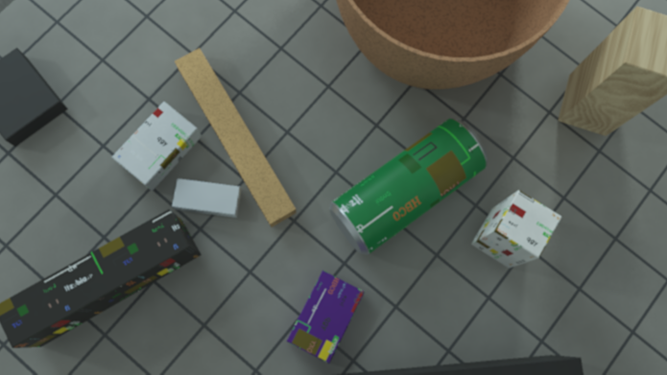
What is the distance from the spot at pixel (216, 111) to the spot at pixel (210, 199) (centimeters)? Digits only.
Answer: 8
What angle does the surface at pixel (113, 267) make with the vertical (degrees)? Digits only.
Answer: 90
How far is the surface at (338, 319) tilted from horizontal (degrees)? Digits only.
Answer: 0
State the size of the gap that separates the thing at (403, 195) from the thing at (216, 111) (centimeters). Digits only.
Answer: 3
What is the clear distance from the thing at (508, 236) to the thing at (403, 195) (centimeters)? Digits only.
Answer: 3
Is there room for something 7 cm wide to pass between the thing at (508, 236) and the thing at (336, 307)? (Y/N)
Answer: Y
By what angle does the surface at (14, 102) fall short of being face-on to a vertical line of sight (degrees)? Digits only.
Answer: 0
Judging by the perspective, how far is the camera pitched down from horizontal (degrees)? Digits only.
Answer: 79
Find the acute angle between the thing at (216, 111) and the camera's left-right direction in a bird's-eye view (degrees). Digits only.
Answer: 59
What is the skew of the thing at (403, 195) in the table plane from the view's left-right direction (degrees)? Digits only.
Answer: 36
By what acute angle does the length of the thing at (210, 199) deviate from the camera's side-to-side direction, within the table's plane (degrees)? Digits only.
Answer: 7
